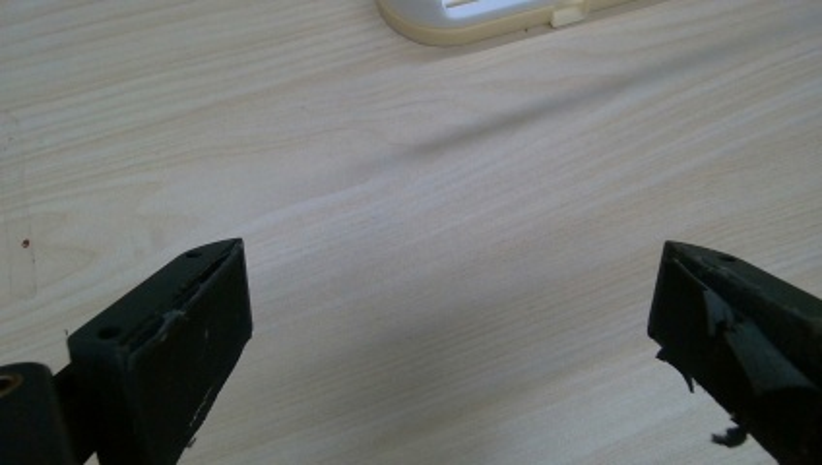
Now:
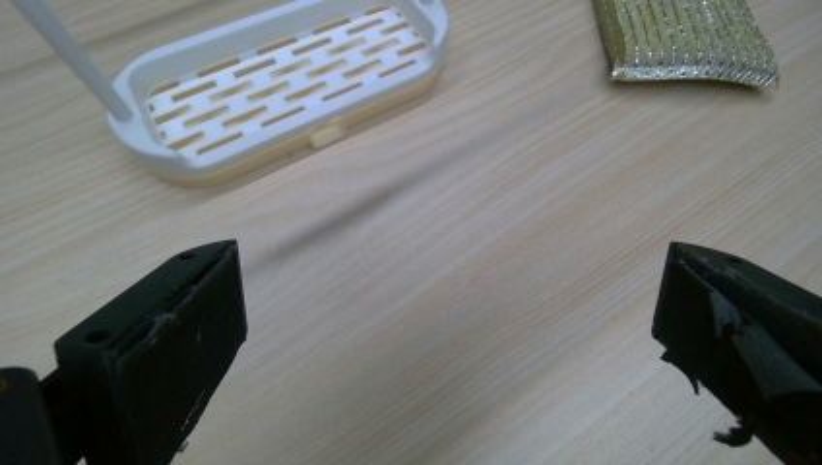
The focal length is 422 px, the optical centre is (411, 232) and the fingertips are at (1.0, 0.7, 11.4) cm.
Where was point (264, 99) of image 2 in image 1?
out of view
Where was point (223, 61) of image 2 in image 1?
out of view
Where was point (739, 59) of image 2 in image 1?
out of view
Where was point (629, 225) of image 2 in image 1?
out of view
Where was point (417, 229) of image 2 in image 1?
[655, 122]
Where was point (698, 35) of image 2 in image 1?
out of view
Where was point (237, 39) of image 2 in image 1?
out of view
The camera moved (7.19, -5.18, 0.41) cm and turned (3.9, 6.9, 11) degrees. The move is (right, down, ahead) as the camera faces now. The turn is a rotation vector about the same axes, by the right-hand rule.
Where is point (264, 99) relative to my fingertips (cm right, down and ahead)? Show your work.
Same point in image 1: out of view, so can't triangulate
Estimated depth ≈ 20.7 cm
Right of the camera = (x − centre x) × depth / focal length = (264 − 411) × 20.7 / 422 = -7.2 cm
Down from the camera = (y − centre y) × depth / focal length = (99 − 232) × 20.7 / 422 = -6.5 cm
Offset = (right, down, depth) − fingertips = (-7.2, -6.5, 20.7) − (1.0, 0.7, 11.4) = (-8.2, -7.2, 9.3) cm
Would closing now pinch that exact spot? no
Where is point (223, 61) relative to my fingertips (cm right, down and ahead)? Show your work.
Same point in image 1: out of view, so can't triangulate
Estimated depth ≈ 21.3 cm
Right of the camera ≈ -9.5 cm
Down from the camera ≈ -8.8 cm
Offset = (right, down, depth) − fingertips = (-9.5, -8.8, 21.3) − (1.0, 0.7, 11.4) = (-10.5, -9.5, 9.9) cm
Would closing now pinch that exact spot? no
